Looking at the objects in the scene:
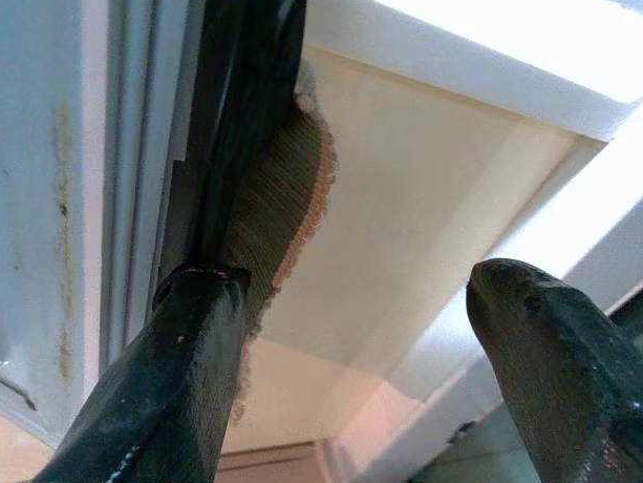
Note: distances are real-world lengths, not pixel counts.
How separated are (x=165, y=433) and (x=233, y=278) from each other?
1.39 inches

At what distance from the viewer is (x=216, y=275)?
8.6 cm

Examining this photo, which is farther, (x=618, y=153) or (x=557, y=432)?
(x=618, y=153)

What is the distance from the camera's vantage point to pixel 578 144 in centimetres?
36.3

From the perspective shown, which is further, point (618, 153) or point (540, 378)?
point (618, 153)

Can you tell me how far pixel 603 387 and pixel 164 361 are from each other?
2.46 inches

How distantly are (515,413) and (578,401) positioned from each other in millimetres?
23

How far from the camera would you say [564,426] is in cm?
6.7

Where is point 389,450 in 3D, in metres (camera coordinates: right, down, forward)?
(0.113, 0.349, 0.707)

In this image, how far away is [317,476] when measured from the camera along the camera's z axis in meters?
0.835

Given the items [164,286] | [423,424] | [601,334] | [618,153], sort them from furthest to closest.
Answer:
[423,424] > [618,153] > [164,286] > [601,334]

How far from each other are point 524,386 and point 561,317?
0.019 meters

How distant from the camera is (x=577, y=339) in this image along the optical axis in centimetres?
6.4

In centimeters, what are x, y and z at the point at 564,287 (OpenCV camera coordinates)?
(4.5, 0.8, 7.8)

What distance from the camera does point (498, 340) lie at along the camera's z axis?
0.090 meters

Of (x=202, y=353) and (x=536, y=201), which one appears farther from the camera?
(x=536, y=201)

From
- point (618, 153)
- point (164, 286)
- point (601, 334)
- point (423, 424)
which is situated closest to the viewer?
point (601, 334)

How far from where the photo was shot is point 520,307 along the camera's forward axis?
77mm

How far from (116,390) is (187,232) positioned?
0.035 m

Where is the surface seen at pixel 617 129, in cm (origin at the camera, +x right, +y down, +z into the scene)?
(24.0, -9.1, 34.1)

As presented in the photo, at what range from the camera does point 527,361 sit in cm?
7.8

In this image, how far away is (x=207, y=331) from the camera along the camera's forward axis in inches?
2.72
